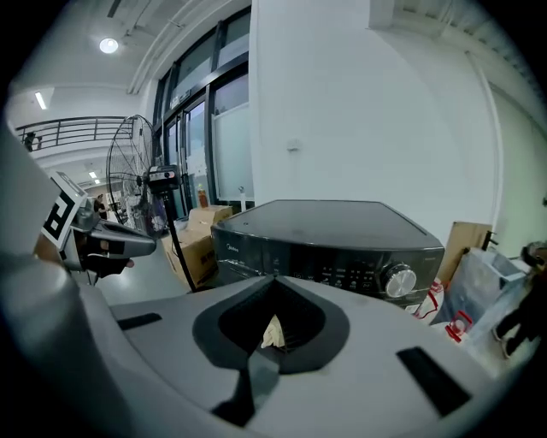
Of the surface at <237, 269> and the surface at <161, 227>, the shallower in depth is the surface at <237, 269>.
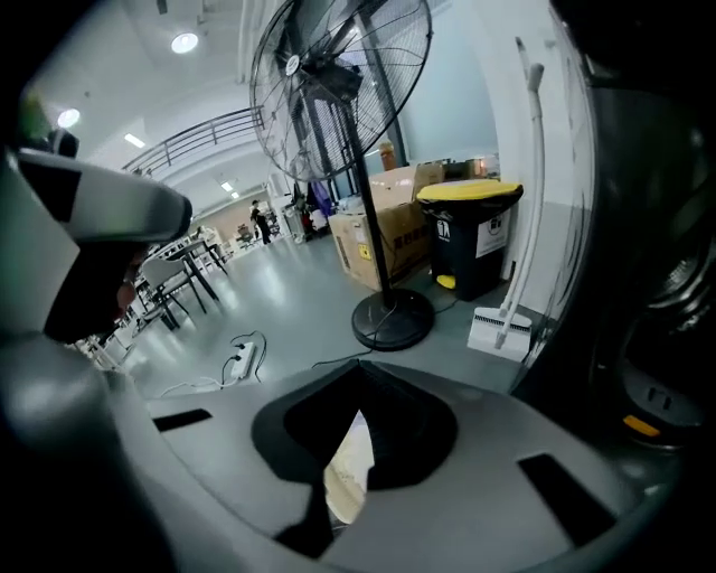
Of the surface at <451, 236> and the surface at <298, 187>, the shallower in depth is the surface at <451, 236>.
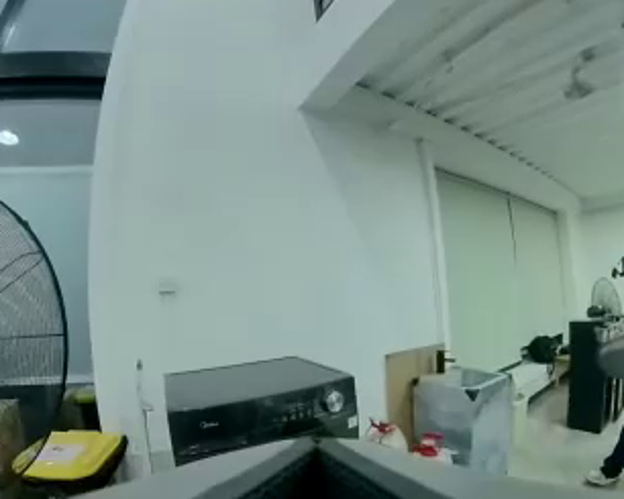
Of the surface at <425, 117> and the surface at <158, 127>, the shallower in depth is the surface at <158, 127>.
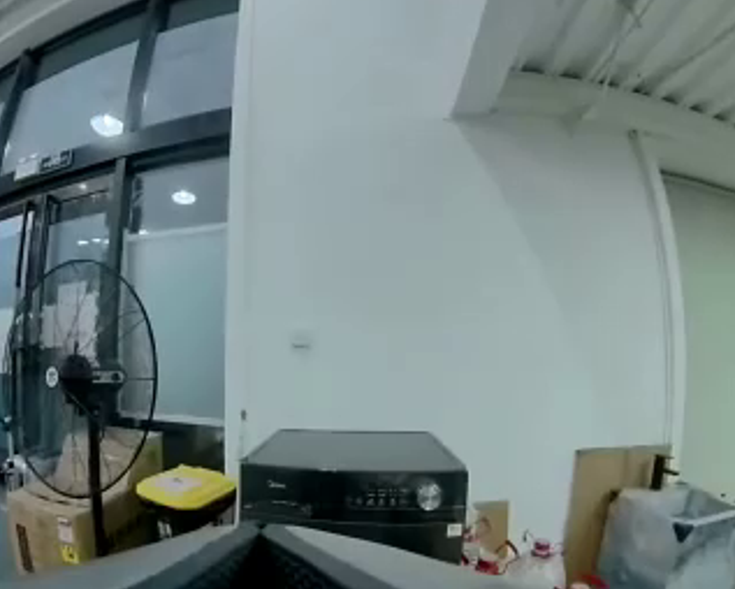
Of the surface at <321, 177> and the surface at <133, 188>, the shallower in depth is the surface at <321, 177>.
